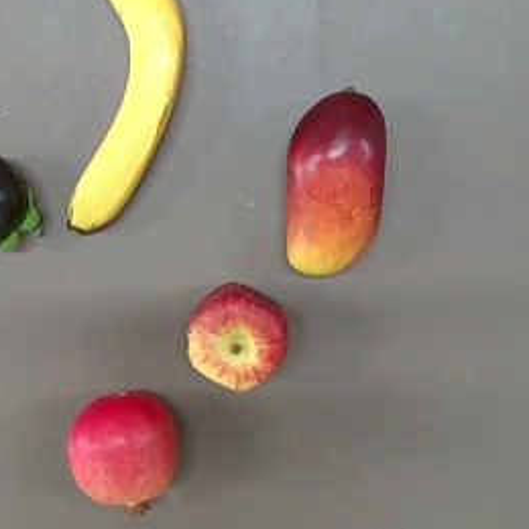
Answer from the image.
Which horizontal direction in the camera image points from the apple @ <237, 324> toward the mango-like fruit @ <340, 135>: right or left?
right

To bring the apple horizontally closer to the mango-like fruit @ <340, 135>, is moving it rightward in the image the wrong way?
no

